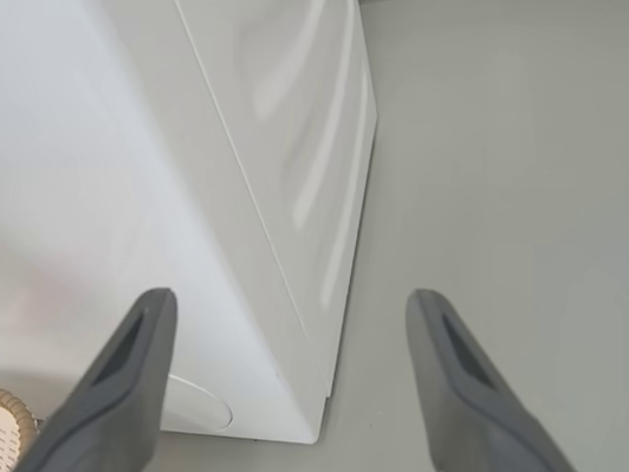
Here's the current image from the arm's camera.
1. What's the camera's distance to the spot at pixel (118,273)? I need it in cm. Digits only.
30.4
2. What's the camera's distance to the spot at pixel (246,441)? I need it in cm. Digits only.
46.6
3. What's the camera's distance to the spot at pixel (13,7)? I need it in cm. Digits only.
18.9
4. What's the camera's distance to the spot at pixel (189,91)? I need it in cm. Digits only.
24.5
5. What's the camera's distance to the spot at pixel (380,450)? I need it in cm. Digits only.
43.9
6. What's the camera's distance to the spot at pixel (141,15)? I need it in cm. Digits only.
20.9
